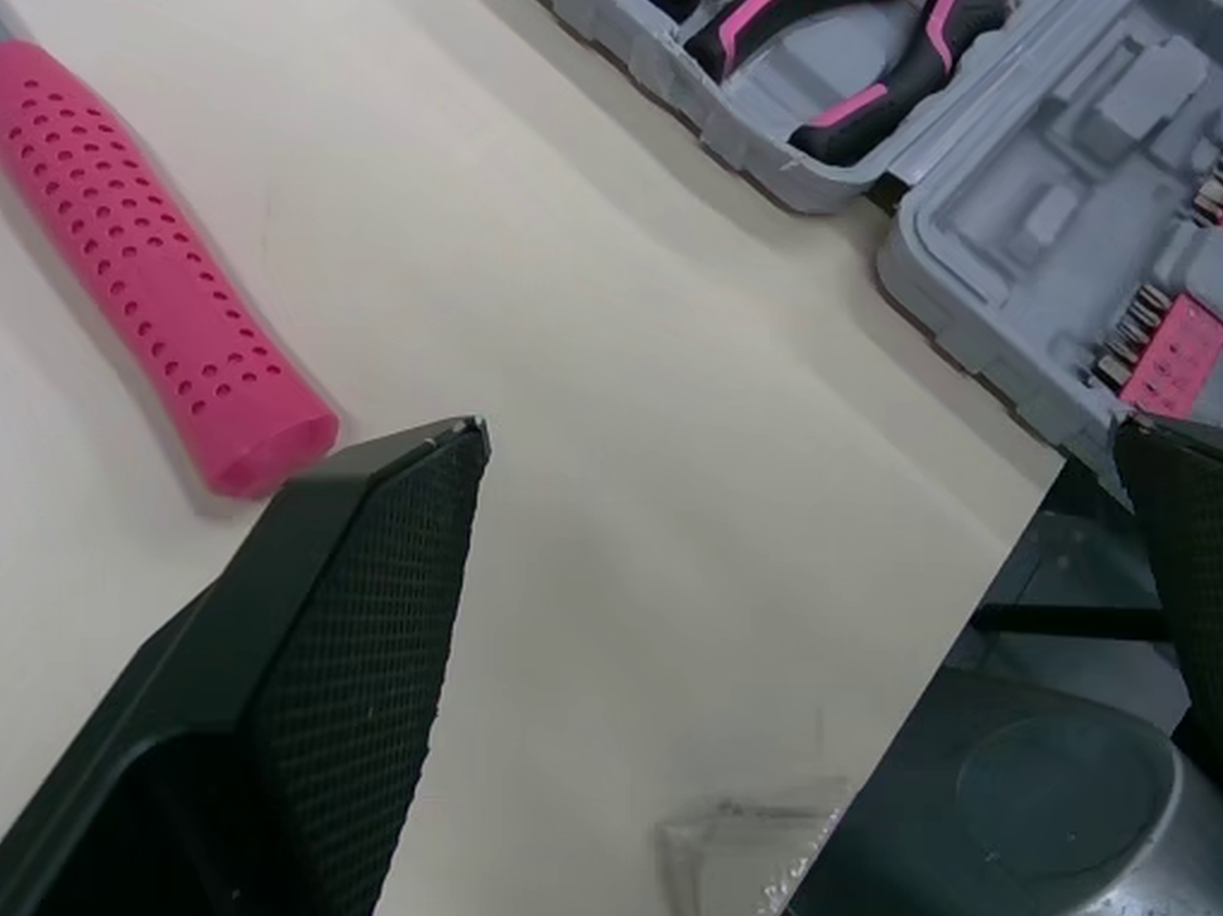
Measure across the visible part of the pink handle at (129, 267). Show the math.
Real size ~ 2.1 cm
Edge pixels: (92, 295), (191, 223)
Size in the image = sqrt((191 - 92)**2 + (295 - 223)**2) = 122 px
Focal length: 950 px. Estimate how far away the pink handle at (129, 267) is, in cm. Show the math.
Distance from the camera = focal length * real size / size in the image = 950 * 2.1 / 122 = 16.4 cm
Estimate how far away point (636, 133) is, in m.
0.237
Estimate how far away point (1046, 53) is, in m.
0.283
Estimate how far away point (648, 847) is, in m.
0.163
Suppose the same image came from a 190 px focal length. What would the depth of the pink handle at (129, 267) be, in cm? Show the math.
Distance from the camera = focal length * real size / size in the image = 190 * 2.1 / 122 = 3.3 cm
